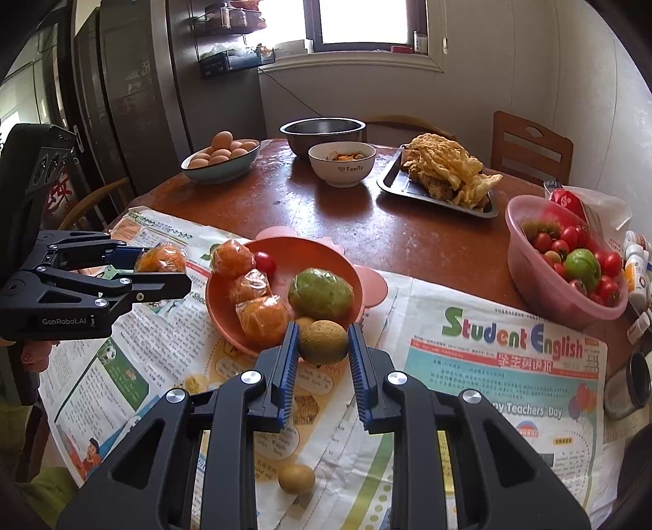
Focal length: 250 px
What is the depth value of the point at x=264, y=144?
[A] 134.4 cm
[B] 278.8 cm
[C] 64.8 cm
C
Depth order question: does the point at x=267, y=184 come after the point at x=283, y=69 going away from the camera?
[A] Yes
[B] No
B
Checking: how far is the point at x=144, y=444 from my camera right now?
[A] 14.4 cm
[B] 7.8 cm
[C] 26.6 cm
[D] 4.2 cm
D
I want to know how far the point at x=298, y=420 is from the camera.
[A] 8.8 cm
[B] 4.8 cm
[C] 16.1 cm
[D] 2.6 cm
C
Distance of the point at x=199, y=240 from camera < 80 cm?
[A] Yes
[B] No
A
